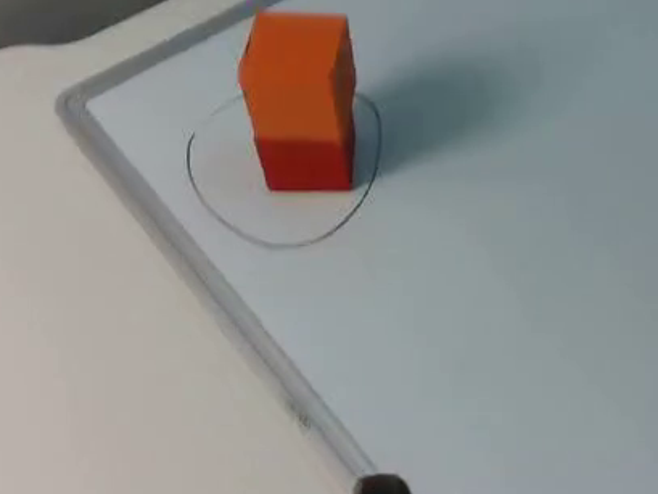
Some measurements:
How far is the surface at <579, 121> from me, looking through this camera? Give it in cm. Approx. 59.1cm.
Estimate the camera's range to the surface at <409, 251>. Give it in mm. Approx. 545mm.
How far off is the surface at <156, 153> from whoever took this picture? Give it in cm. Approx. 61.5cm.
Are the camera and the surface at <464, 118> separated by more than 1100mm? No.
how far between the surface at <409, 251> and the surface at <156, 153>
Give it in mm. Approx. 177mm.
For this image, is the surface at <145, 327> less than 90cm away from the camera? Yes.
